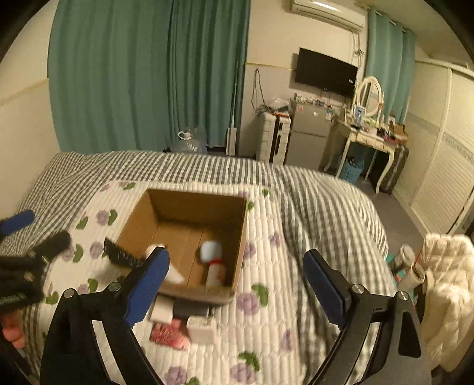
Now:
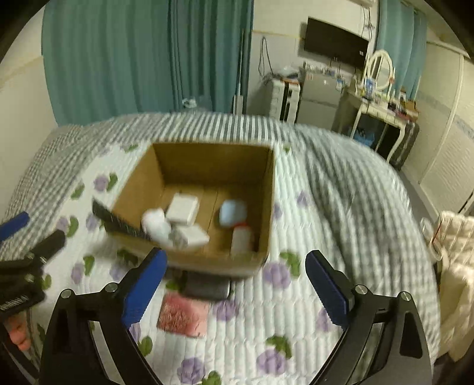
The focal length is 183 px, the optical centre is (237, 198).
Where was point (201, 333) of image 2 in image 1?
[184, 347]
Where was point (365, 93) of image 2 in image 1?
[354, 121]
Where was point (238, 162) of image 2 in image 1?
[218, 209]
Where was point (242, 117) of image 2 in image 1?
[229, 159]
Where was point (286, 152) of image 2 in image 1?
[265, 195]
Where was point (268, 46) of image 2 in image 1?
[261, 78]
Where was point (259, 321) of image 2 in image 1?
[232, 340]
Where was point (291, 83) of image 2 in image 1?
[282, 116]
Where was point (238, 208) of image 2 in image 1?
[215, 248]
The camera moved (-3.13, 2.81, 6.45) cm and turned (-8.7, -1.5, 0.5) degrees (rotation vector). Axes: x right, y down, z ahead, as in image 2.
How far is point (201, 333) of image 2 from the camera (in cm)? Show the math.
In image 1: (184, 347)
Lens distortion: too large to triangulate
Depth by eye ~ 21.0 cm
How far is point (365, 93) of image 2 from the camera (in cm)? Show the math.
In image 1: (354, 121)
Lens distortion: too large to triangulate
Depth by eye ~ 131.5 cm
